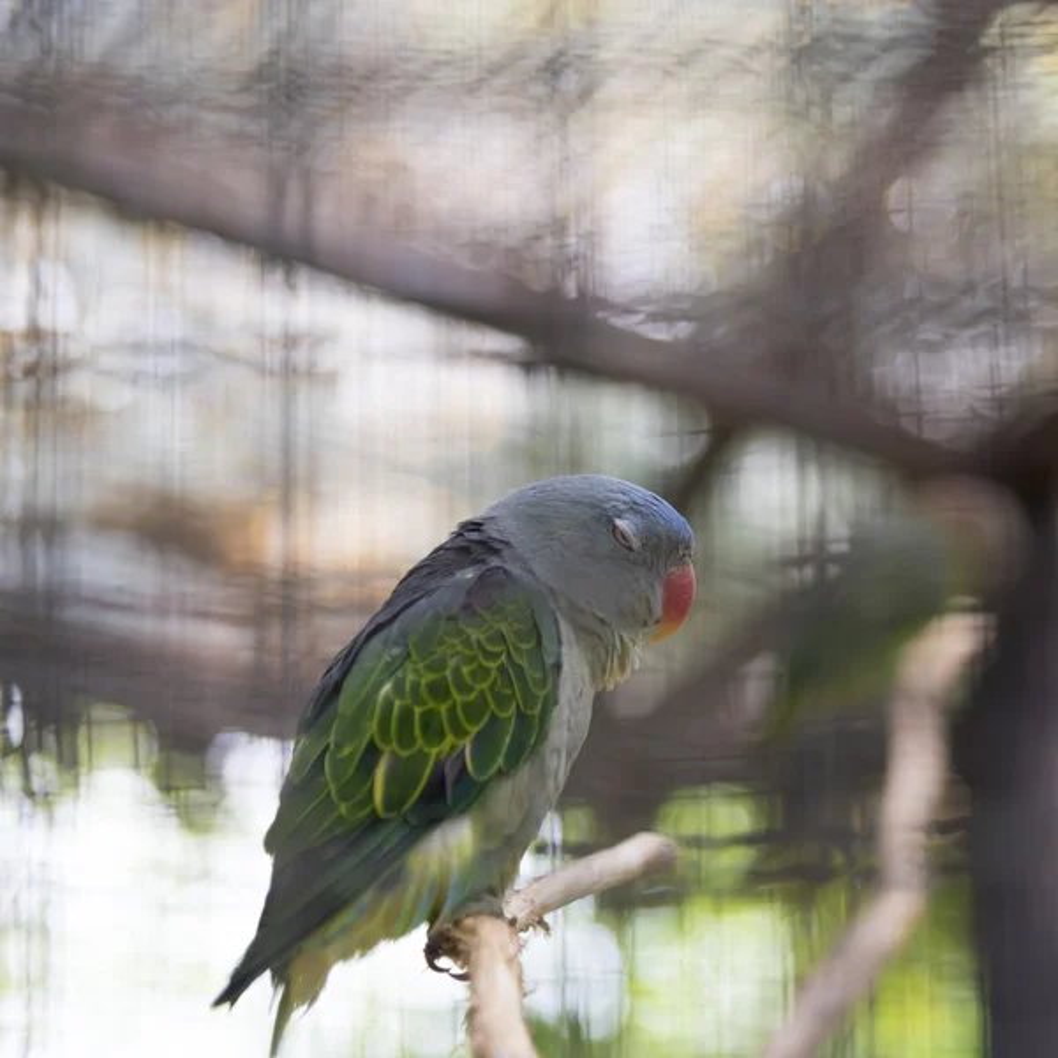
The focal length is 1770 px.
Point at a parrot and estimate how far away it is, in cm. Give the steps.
Pixel: (457, 723)
Opposite edges: (230, 1004), (637, 485)
Apparent span = sqrt((637 - 230)^2 + (1004 - 485)^2) = 660 px
Physical span: about 22.5 cm
Depth = focal length * physical span / apparent span = 1770 * 22.5 / 660 = 60.3 cm
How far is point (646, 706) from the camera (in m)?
0.757
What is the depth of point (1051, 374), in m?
0.702
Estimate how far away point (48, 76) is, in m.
0.764
